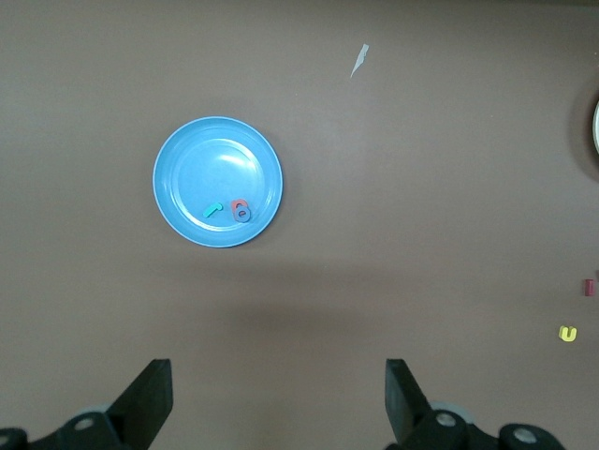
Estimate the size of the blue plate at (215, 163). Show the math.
True span ~ 19.8 cm
Edge pixels: (218, 117), (218, 247)
Apparent span = 247 - 117 = 130 px
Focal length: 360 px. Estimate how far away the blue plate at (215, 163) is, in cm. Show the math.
Depth = focal length * true span / apparent span = 360 * 19.8 / 130 = 54.8 cm
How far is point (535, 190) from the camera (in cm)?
58.1
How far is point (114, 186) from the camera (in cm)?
58.2
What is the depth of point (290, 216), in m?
0.586
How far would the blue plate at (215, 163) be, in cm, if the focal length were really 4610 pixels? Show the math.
Depth = focal length * true span / apparent span = 4610 * 19.8 / 130 = 702.1 cm
